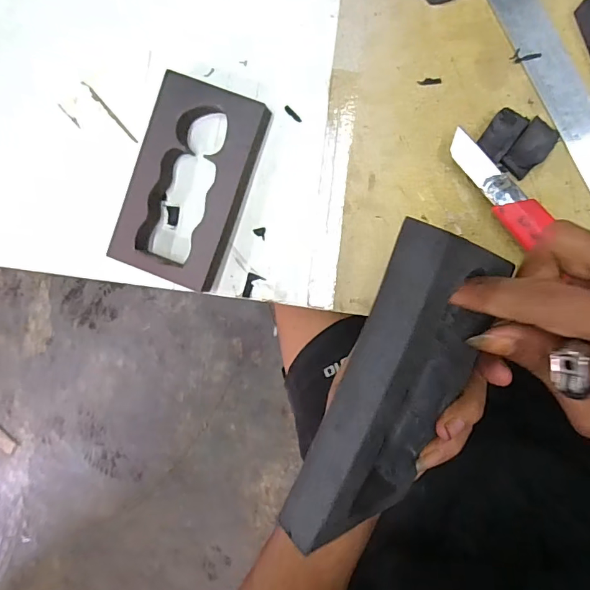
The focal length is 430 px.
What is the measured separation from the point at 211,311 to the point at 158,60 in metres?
0.77

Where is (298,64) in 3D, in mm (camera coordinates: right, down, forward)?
(5, -171, 321)

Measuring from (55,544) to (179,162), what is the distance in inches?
51.30

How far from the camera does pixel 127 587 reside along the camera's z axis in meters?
1.25

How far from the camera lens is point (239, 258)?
0.35 m

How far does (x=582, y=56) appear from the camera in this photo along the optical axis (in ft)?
0.89

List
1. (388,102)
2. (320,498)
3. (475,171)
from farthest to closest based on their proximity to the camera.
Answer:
(388,102), (475,171), (320,498)

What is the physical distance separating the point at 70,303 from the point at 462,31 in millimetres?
1115

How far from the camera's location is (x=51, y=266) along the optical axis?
0.39 meters

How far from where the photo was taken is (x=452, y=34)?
0.29 m

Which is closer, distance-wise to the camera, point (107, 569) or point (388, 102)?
point (388, 102)

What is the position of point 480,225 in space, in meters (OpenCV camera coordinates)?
(0.135, -0.051, 0.296)

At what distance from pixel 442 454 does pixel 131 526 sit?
1.23 meters

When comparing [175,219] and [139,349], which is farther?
[139,349]

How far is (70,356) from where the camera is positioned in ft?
3.92

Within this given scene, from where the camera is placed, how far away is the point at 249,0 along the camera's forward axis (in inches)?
12.93

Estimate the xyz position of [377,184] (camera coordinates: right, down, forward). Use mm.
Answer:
(62, -82, 313)

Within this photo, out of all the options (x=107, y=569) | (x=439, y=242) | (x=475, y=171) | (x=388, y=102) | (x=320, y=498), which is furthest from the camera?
(x=107, y=569)

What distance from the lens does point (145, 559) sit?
3.996 ft

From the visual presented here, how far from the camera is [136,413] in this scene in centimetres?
118.2

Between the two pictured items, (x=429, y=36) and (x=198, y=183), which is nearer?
(x=429, y=36)

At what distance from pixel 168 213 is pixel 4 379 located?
1143 mm

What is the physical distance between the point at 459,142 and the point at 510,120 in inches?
1.57
